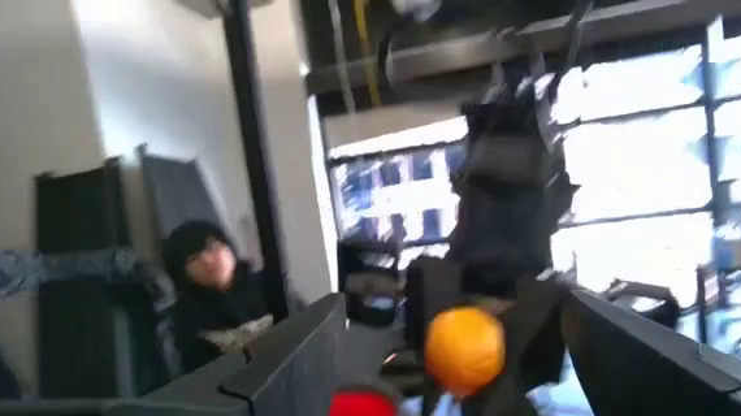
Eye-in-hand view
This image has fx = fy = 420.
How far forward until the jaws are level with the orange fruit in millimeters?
33 mm
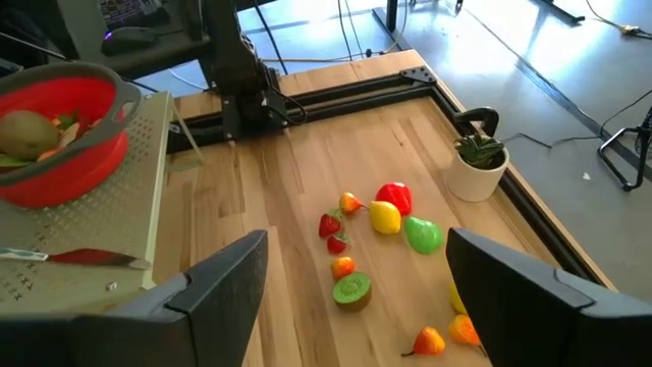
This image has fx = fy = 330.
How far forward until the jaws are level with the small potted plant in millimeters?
363 mm
